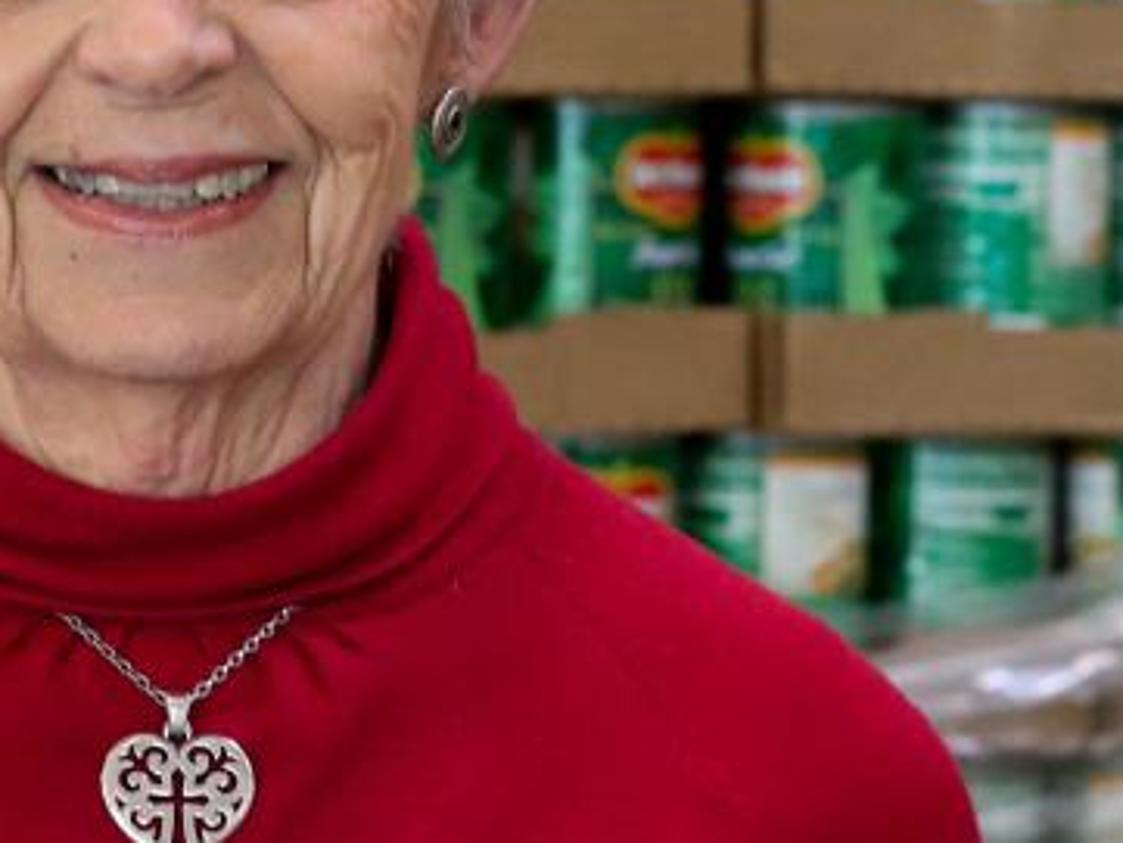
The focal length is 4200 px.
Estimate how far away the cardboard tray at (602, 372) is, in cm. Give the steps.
Edge pixels: (485, 361), (755, 354)
True span ≈ 18.7 cm
Apparent span = sqrt((755 - 485)^2 + (361 - 354)^2) = 270 px
Depth = focal length * true span / apparent span = 4200 * 18.7 / 270 = 290.9 cm
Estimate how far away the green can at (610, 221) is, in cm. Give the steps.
Edge pixels: (619, 100), (619, 308)
True span ≈ 14.5 cm
Apparent span = 308 - 100 = 208 px
Depth = focal length * true span / apparent span = 4200 * 14.5 / 208 = 292.8 cm
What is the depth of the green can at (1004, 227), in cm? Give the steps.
Edge pixels: (1015, 103), (1015, 326)
True span ≈ 15.9 cm
Apparent span = 326 - 103 = 223 px
Depth = focal length * true span / apparent span = 4200 * 15.9 / 223 = 299.5 cm
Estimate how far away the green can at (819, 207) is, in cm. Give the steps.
Edge pixels: (821, 101), (820, 312)
True span ≈ 15.0 cm
Apparent span = sqrt((821 - 820)^2 + (312 - 101)^2) = 211 px
Depth = focal length * true span / apparent span = 4200 * 15.0 / 211 = 298.6 cm
